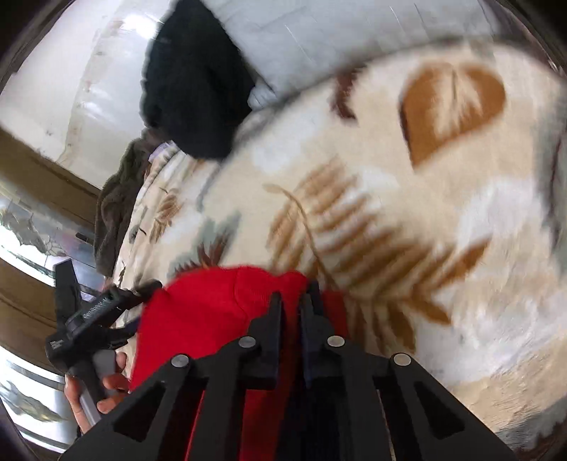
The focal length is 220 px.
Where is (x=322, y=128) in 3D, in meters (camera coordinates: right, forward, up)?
(0.035, 0.194, 0.113)

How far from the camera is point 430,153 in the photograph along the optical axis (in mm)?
118

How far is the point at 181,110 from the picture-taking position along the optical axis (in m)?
0.27

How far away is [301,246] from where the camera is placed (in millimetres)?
157

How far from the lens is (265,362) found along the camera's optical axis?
7.1 centimetres

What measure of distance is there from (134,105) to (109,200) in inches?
17.12

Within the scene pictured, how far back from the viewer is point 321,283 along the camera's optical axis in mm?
137

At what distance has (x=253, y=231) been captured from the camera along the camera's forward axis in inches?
7.69

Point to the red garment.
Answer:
[209,319]

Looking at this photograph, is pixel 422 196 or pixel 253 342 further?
pixel 422 196

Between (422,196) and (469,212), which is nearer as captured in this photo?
(469,212)

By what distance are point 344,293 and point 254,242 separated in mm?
95

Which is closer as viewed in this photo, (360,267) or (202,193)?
(360,267)

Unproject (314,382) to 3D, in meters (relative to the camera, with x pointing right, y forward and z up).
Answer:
(0.010, 0.065, -0.050)

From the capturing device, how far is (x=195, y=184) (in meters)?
0.34

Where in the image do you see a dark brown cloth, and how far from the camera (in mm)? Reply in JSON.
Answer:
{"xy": [113, 213], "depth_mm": 526}

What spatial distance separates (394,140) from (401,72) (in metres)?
0.12

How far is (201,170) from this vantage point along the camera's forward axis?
0.35m

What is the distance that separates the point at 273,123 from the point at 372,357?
28.1cm
